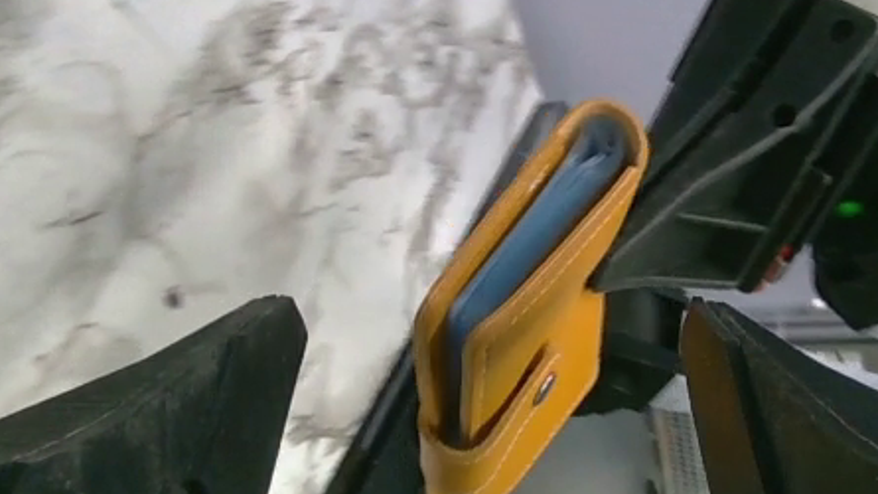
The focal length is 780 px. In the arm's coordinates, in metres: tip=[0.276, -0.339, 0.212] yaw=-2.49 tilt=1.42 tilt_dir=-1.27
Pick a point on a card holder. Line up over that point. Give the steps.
Card holder: pixel (510, 321)
Going straight down, the gripper lands at: (439, 323)
Offset right in the image ≈ 0.011 m
Offset up in the image ≈ 0.002 m
Image right, in the arm's axes = (cos(yaw), sin(yaw)) = (cos(-2.49), sin(-2.49)) = (-0.795, -0.606)
Image up, in the arm's axes = (-sin(yaw), cos(yaw)) = (0.606, -0.795)
Move = offset right * image right + offset up * image up = 0.011 * (-0.795, -0.606) + 0.002 * (0.606, -0.795) = (-0.008, -0.008) m
Goal = tip + move = (0.276, -0.339) + (-0.008, -0.008) = (0.268, -0.347) m
Distance to move = sqrt((-0.008)^2 + (-0.008)^2) = 0.011 m
Lined up already (within 0.02 m)? 0.011 < 0.02, so yes
